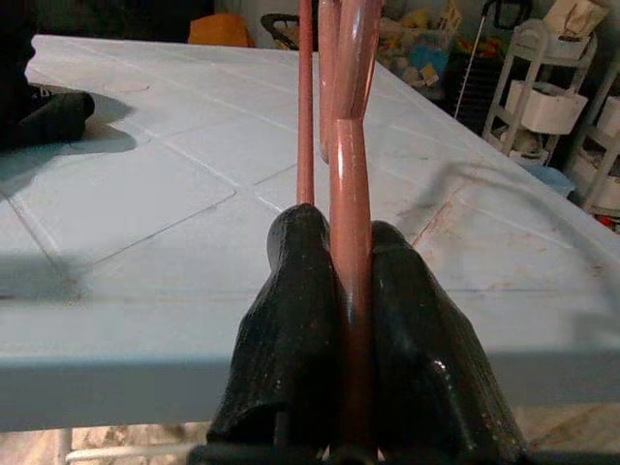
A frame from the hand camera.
How far back from the lens is the pink bar at (x=350, y=175)? Report lengths in centimetres. Round it. Format: JSON -> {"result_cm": 8}
Would you say point (x=390, y=195) or point (x=454, y=274) is farther from the camera? Format: JSON -> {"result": "point (x=390, y=195)"}
Estimate, in the real 3D scene, the distance from the pink bar at (x=350, y=175) to point (x=547, y=228). Report lengths in centimetres. Round it. Format: JSON -> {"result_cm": 22}
